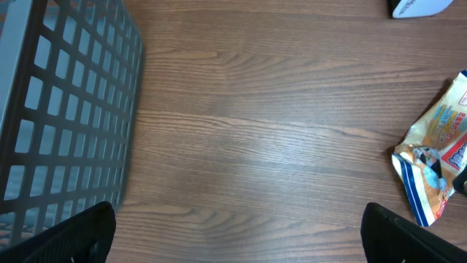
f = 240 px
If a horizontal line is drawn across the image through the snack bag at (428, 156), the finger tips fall below it.
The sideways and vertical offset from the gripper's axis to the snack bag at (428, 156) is 299 mm to the right and 121 mm down.
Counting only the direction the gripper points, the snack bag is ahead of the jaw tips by 238 mm.
